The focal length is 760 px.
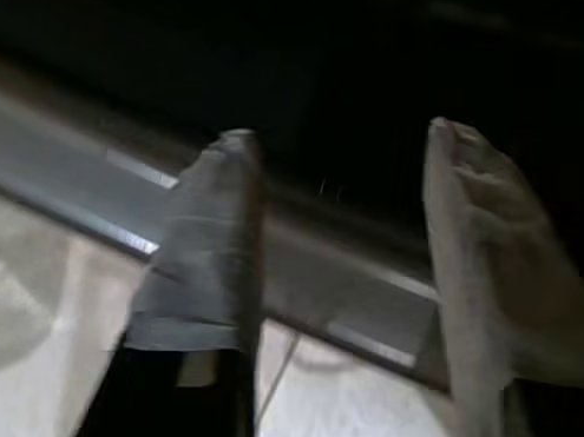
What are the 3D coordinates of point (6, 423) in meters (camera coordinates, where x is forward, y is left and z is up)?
(0.575, 0.213, -0.153)

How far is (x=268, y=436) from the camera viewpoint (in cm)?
55.1

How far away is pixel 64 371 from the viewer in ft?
1.889

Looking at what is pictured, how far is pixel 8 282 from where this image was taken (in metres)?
0.593

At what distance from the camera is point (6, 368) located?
582mm

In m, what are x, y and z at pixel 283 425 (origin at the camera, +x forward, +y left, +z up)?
(0.549, 0.005, -0.146)

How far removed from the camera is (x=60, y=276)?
58.8cm

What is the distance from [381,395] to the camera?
0.543 m

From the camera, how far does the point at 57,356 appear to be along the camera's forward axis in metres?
0.578

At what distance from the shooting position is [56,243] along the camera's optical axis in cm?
59.3

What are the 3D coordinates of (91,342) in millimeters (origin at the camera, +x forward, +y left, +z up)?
(577, 150, -92)

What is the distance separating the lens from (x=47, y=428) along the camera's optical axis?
571 millimetres
